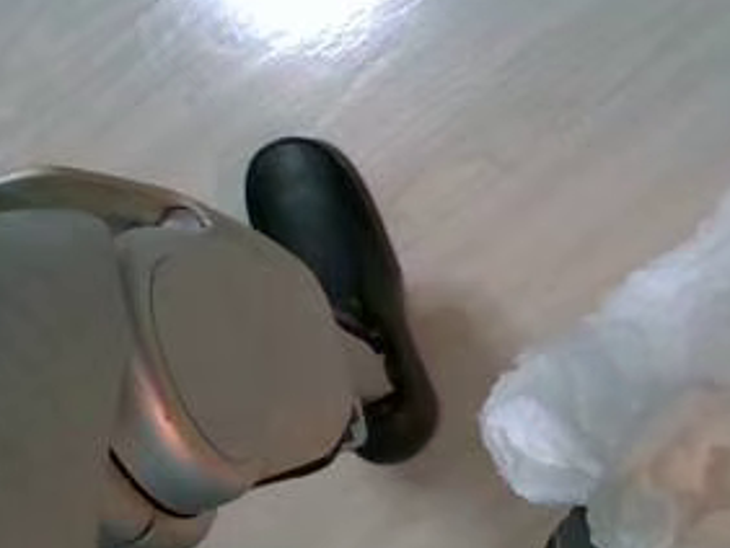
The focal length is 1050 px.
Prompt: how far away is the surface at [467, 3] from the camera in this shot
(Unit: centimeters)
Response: about 58.2 centimeters

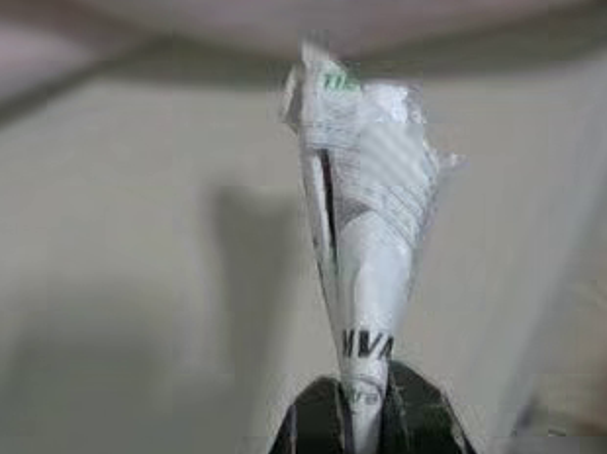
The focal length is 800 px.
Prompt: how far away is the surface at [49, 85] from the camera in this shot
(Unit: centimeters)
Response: about 21.0 centimeters

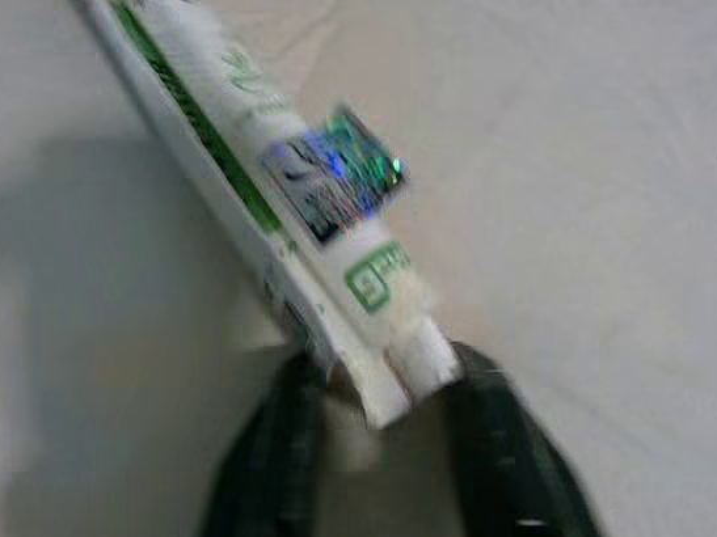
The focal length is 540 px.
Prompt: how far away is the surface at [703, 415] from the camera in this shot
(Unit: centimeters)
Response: about 10.6 centimeters

